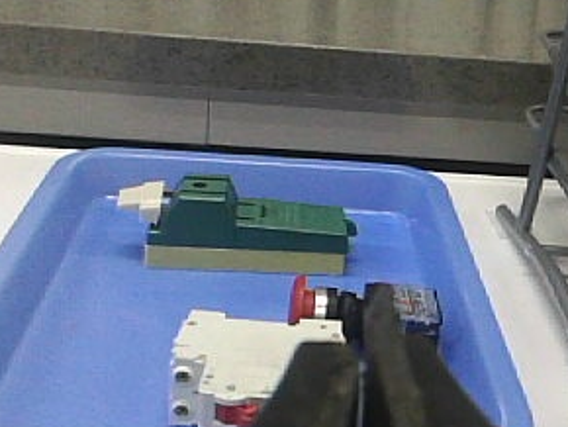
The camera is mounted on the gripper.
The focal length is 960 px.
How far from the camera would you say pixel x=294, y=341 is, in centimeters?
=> 44.4
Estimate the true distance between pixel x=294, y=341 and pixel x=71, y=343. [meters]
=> 0.124
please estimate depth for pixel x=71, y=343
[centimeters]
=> 49.8
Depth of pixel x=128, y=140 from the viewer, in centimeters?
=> 76.1
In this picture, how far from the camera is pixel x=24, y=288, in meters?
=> 0.520
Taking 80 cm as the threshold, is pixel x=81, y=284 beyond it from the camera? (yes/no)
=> No
